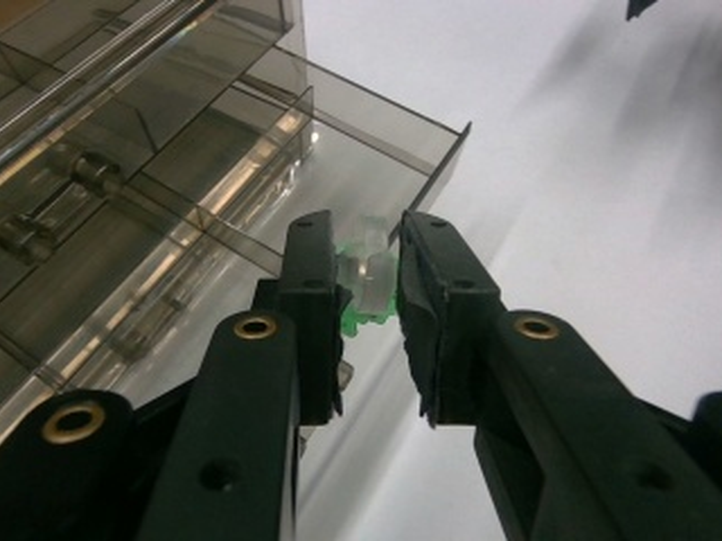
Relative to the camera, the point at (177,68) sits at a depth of 5.7 inches.
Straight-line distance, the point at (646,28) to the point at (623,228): 6.3 inches.
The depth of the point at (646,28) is 12.2 inches.
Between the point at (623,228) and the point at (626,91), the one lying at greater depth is the point at (626,91).
